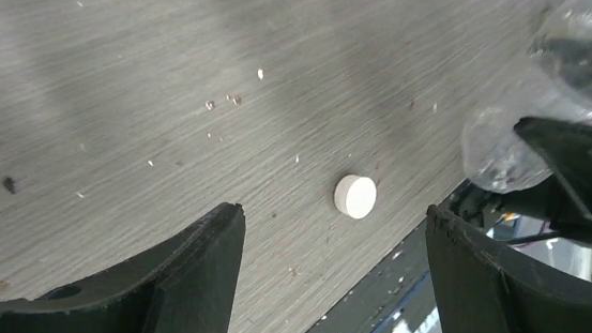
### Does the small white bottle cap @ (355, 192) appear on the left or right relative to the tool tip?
right

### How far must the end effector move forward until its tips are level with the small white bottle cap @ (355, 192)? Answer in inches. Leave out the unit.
3.9

